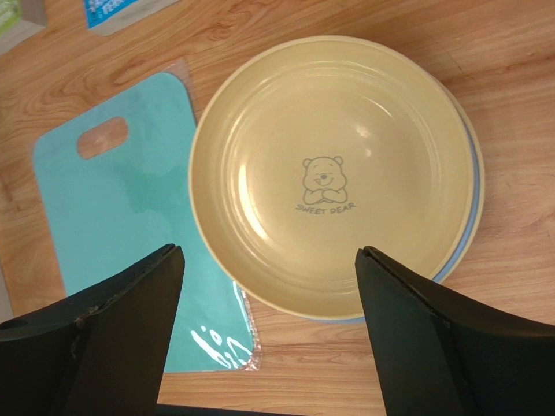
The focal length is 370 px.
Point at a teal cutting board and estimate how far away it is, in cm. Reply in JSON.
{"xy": [114, 195], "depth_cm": 41.2}
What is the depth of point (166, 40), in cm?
36.0
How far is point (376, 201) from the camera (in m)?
0.285
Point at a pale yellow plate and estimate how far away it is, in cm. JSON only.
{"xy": [330, 169], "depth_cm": 29.3}
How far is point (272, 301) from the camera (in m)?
0.285
